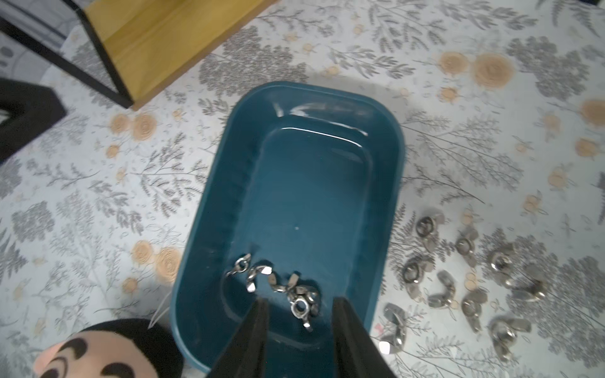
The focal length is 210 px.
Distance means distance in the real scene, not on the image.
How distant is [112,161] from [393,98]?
1.238 ft

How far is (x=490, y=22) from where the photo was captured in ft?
0.812

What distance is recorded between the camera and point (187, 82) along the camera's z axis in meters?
0.296

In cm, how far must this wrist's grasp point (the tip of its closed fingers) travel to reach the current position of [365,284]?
10.4

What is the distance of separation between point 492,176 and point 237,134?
0.267 metres

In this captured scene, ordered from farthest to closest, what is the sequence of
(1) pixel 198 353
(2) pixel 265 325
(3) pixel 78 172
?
(3) pixel 78 172 > (1) pixel 198 353 > (2) pixel 265 325

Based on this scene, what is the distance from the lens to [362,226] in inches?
8.92

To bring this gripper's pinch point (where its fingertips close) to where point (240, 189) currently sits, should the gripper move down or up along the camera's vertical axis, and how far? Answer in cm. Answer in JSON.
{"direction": "up", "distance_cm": 5.1}

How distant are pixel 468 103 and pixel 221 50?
1.042ft

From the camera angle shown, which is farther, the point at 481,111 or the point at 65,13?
the point at 65,13

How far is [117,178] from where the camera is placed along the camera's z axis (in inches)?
11.31

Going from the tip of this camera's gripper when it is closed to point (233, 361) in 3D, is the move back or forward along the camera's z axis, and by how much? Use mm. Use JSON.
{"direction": "back", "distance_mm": 34}

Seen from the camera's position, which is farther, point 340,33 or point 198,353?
point 340,33

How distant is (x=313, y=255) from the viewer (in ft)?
0.760

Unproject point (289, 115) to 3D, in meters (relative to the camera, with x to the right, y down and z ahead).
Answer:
(-0.012, -0.079, 0.245)

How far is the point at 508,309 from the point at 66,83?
631mm

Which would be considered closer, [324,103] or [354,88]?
[324,103]

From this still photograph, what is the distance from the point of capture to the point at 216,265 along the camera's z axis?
0.757 feet

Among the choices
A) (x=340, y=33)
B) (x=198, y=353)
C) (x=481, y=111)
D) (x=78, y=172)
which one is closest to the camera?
(x=198, y=353)

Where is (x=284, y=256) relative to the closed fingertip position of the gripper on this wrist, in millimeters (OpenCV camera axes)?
(-18, 19, 141)

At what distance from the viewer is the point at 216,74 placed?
0.291 metres

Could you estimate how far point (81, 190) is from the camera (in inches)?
11.51

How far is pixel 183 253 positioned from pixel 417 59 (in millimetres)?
320

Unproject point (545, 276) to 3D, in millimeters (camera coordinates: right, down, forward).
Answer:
(233, 77, 201)

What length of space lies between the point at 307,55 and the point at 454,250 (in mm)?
271

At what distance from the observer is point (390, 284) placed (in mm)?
219

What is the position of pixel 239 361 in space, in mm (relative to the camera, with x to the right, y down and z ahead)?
(-17, 46, 61)
